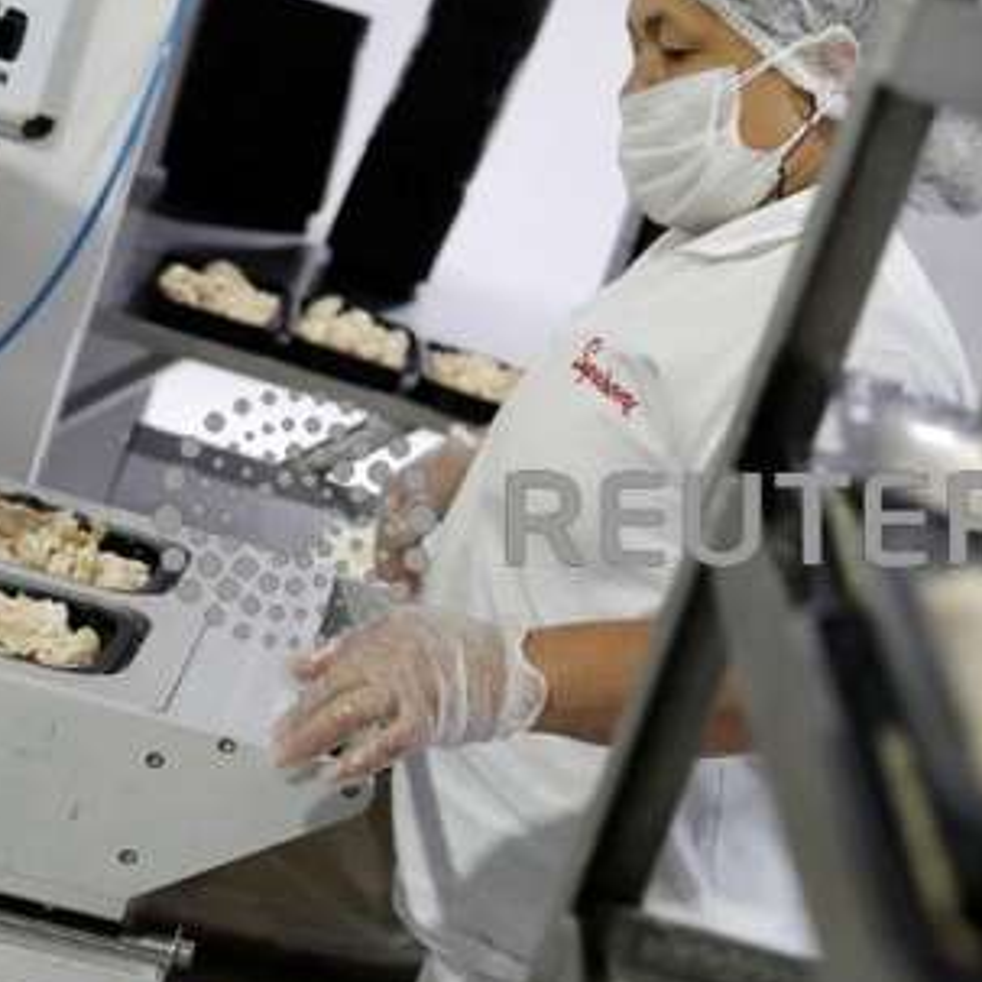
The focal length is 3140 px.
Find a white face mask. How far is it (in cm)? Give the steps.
Location: (701, 150)
Opposite edges: (630, 196), (795, 46)
Size in the image = √((795 - 630)² + (196 - 46)²) = 223 px
True size ≈ 14.0 cm
Distance from the camera = focal length × true size / size in the image = 3140 × 14.0 / 223 = 197.1 cm
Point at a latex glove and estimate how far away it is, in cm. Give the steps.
Location: (409, 691)
Opposite edges: (273, 727), (533, 666)
Size in the image = √((533 - 273)² + (727 - 666)²) = 267 px
True size ≈ 15.0 cm
Distance from the camera = focal length × true size / size in the image = 3140 × 15.0 / 267 = 176.4 cm
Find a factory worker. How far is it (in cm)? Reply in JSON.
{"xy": [588, 617], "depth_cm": 192.2}
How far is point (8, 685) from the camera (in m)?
1.753
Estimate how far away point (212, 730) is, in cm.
176.8
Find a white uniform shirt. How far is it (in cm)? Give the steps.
Location: (597, 432)
Opposite edges: (487, 964), (766, 205)
Size in the image = √((766 - 487)² + (964 - 205)²) = 809 px
True size ≈ 49.6 cm
Distance from the camera = focal length × true size / size in the image = 3140 × 49.6 / 809 = 192.5 cm
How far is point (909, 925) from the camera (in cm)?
112.1
